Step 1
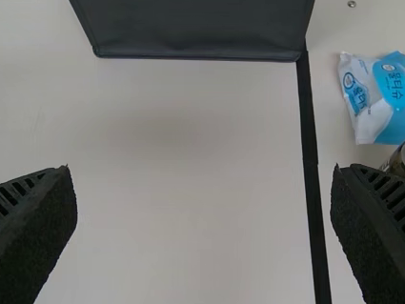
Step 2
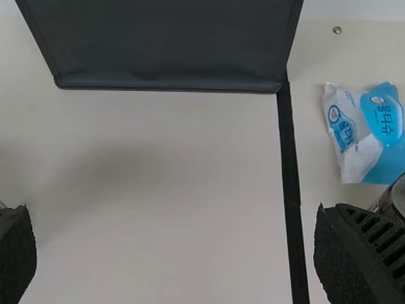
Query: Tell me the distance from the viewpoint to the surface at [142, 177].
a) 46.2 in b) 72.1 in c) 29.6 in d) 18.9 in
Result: d
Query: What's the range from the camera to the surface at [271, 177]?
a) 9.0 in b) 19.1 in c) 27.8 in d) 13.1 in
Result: b
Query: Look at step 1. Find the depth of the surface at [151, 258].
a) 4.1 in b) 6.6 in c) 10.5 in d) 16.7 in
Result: d
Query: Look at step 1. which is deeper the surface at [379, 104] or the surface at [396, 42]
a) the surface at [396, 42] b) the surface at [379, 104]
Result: a
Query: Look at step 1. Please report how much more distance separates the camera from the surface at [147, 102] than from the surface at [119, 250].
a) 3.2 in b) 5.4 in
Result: a
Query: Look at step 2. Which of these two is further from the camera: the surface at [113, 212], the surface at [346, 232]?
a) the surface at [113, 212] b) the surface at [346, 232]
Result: a
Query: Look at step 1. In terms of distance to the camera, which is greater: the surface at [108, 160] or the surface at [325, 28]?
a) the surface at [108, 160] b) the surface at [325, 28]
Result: b
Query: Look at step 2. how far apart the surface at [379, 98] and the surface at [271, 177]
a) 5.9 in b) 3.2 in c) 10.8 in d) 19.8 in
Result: a
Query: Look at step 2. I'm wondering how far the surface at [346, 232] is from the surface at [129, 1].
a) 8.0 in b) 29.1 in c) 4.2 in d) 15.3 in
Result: d
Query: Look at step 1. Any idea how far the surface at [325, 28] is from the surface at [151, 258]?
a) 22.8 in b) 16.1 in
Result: b
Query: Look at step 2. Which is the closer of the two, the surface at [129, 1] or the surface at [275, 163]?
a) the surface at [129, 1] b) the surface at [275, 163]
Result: a
